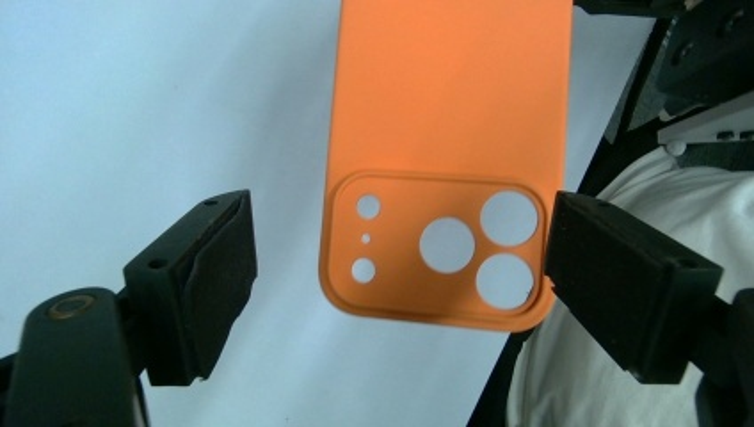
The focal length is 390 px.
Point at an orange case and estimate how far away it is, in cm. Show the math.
Pixel: (449, 134)
Edges: (329, 148), (563, 167)
Apparent size = sqrt((563 - 329)^2 + (167 - 148)^2) = 235 px
Physical size ≈ 7.3 cm
Distance from the camera = focal length * physical size / apparent size = 390 * 7.3 / 235 = 12.1 cm
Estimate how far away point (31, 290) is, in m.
0.204
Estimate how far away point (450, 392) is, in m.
0.254
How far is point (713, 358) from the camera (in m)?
0.063
